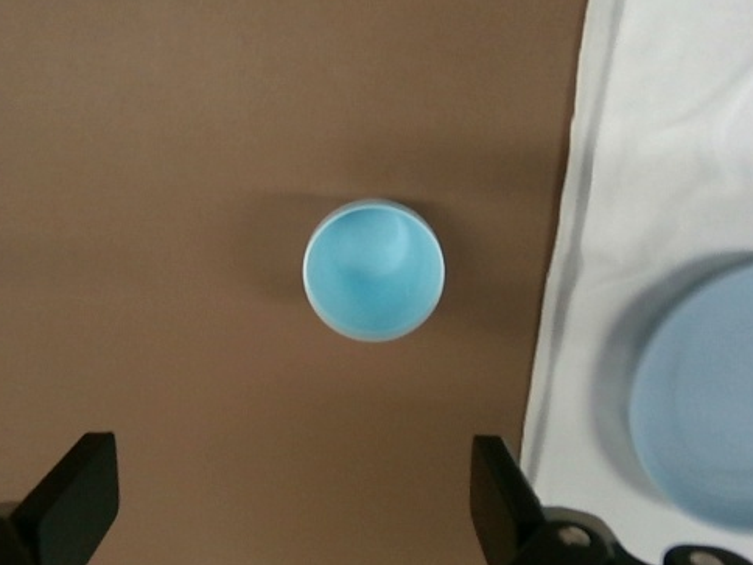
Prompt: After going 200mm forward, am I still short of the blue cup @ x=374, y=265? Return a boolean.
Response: True

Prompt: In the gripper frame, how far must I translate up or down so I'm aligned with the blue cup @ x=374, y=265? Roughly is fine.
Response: Up 26mm.

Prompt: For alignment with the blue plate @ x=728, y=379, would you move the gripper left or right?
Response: Right.

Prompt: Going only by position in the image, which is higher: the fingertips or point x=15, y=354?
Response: Point x=15, y=354.

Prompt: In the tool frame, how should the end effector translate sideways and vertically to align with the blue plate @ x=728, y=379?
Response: Right 283mm; down 53mm.

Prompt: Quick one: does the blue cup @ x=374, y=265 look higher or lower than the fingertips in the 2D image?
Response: Higher.

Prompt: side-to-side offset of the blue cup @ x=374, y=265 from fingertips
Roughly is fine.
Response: Right 38mm.

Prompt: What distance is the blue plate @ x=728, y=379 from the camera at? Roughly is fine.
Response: ~410mm.

